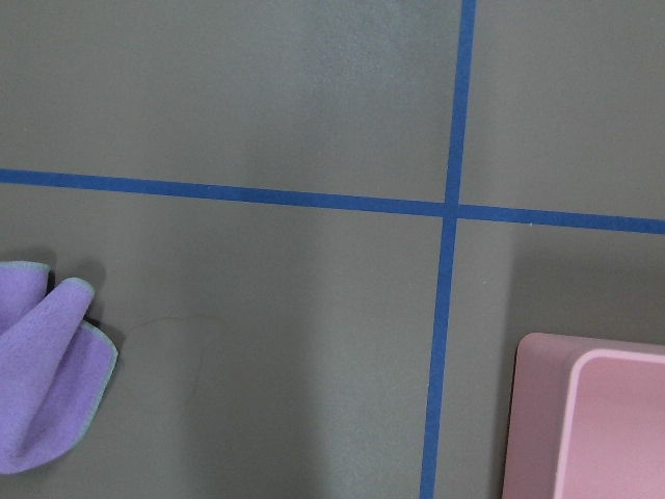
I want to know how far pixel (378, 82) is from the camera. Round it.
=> 34 cm.
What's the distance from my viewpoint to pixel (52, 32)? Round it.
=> 35 cm.
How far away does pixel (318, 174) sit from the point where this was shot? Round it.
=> 34 cm.
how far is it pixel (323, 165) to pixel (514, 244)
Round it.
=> 15 cm.
